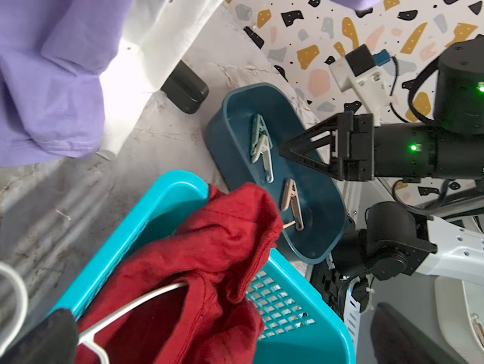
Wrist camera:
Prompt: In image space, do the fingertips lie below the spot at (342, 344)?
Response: No.

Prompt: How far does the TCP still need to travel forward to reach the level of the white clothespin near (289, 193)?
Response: It's 33.5cm.

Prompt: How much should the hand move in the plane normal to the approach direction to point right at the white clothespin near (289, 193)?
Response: The sideways and vertical offset from the gripper's axis to the white clothespin near (289, 193) is 10.5cm to the right and 18.0cm down.

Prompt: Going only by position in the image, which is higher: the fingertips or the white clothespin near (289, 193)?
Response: The white clothespin near (289, 193) is higher in the image.

